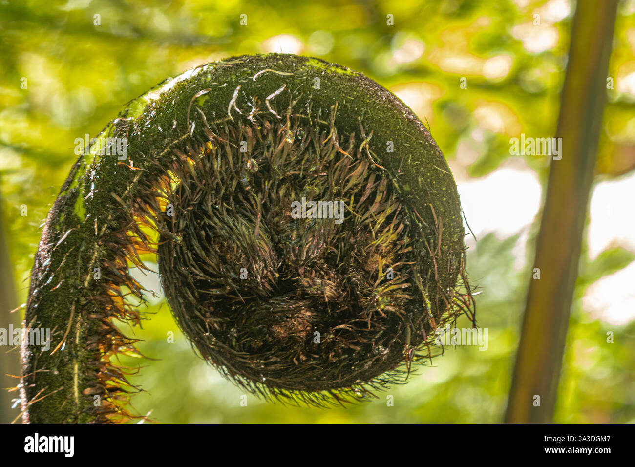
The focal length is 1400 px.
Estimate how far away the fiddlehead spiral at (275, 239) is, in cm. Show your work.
Opposite edges: (25, 304), (475, 304)
Physical size ≈ 13.0 cm
Size in pixels = 475 - 25 = 450 px
Depth = focal length * physical size / size in pixels = 1400 * 13.0 / 450 = 40.4 cm
